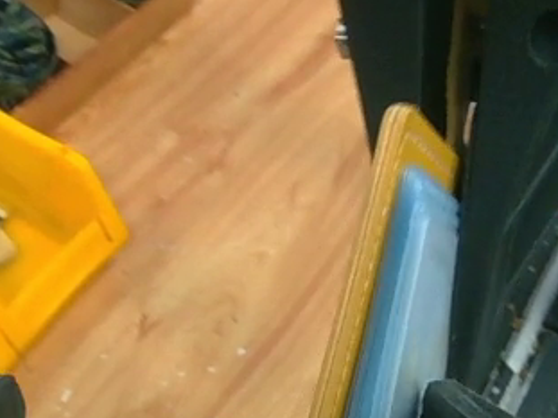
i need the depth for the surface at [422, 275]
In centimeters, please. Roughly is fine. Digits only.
14

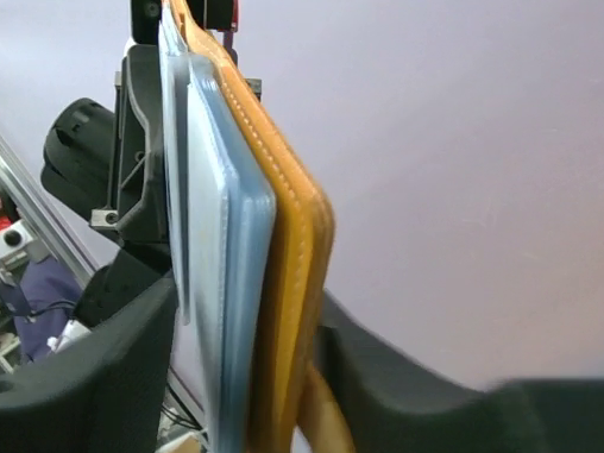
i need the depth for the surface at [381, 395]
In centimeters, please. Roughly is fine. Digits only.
7

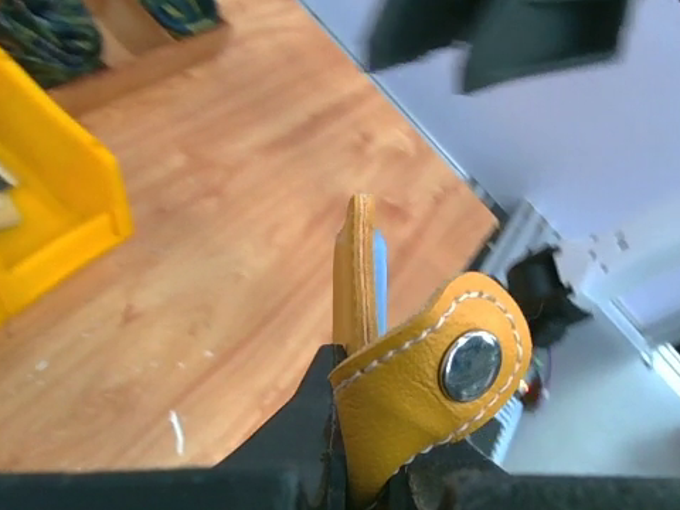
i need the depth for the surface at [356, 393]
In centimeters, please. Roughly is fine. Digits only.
8

